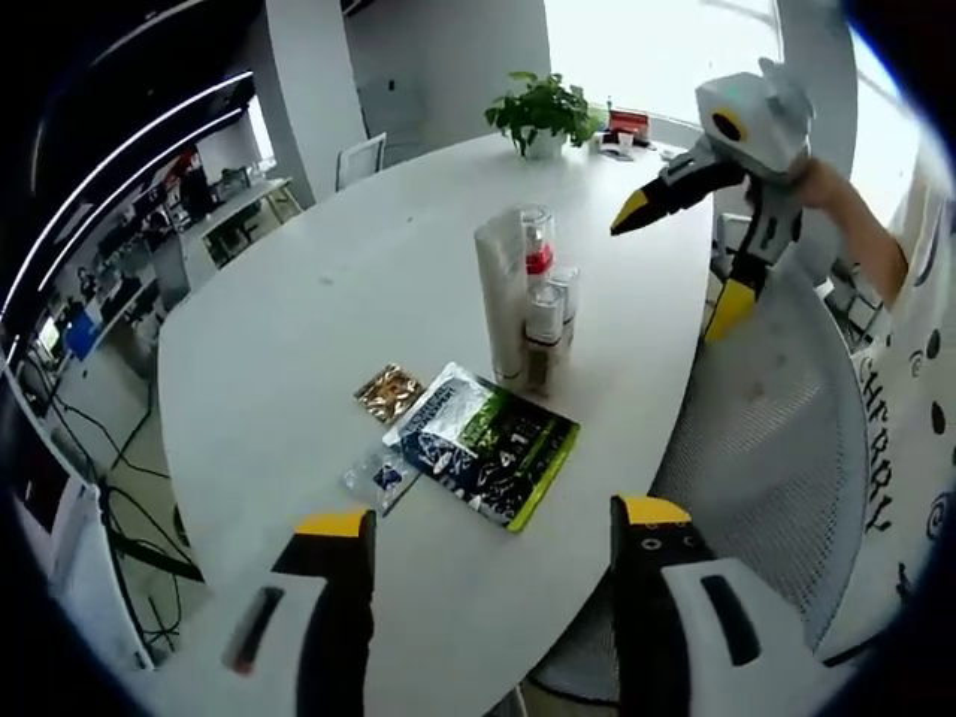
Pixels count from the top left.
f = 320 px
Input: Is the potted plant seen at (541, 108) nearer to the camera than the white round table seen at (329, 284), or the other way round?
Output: Comparing the white round table seen at (329, 284) and the potted plant seen at (541, 108), the smaller distance from the camera belongs to the white round table.
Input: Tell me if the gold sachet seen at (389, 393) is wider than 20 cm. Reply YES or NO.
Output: NO
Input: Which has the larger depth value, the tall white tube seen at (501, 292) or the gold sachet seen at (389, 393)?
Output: Between the tall white tube seen at (501, 292) and the gold sachet seen at (389, 393), the greater distance from the camera belongs to the gold sachet.
